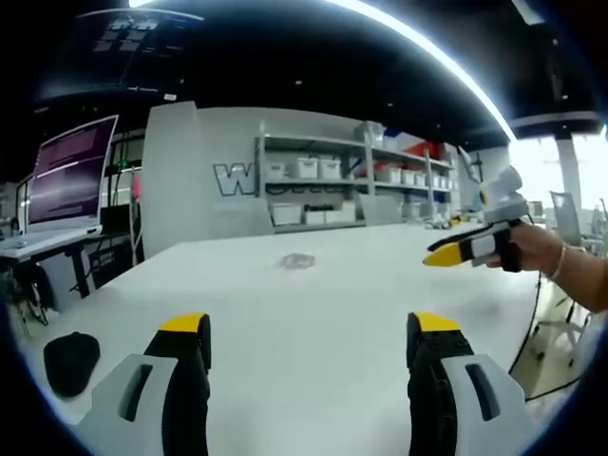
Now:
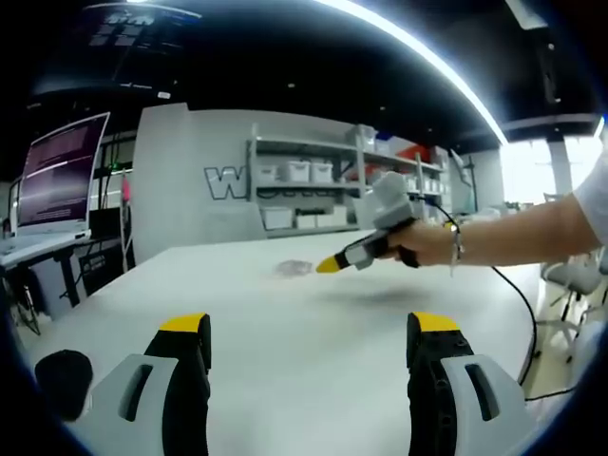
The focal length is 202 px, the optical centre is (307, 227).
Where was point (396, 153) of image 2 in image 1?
[405, 149]
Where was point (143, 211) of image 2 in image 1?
[153, 208]
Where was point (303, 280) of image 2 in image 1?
[307, 276]
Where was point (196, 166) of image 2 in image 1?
[204, 163]
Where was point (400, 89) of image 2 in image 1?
[407, 85]
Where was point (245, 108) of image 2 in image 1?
[253, 105]
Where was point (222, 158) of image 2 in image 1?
[231, 155]
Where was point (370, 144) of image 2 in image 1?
[378, 141]
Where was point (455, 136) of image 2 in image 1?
[463, 133]
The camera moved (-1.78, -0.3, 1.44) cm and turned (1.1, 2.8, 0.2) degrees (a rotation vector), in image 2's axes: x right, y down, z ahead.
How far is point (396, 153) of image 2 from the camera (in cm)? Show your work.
Same point in image 1: (405, 149)
Lens distortion: too large to triangulate
Depth by eye ≈ 400.4 cm
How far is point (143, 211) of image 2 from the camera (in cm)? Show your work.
Same point in image 1: (153, 208)
Lens distortion: too large to triangulate
Depth by eye ≈ 198.5 cm
